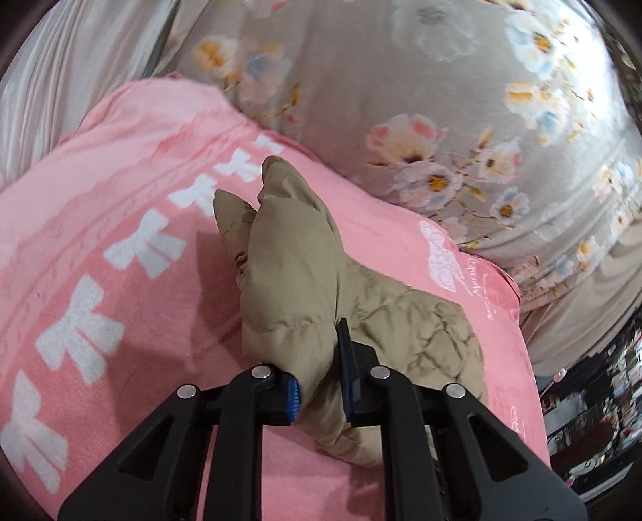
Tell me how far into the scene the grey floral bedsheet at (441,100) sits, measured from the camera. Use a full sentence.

The grey floral bedsheet at (441,100) appears at a camera distance of 464 mm.

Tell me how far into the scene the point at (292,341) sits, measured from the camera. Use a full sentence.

The point at (292,341) appears at a camera distance of 94 mm.

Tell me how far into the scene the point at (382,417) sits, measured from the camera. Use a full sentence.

The point at (382,417) appears at a camera distance of 65 mm.

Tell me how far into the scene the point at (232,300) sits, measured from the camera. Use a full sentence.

The point at (232,300) appears at a camera distance of 285 mm.

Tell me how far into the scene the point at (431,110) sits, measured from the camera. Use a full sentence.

The point at (431,110) appears at a camera distance of 490 mm.

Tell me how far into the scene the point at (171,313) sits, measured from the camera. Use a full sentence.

The point at (171,313) appears at a camera distance of 229 mm.

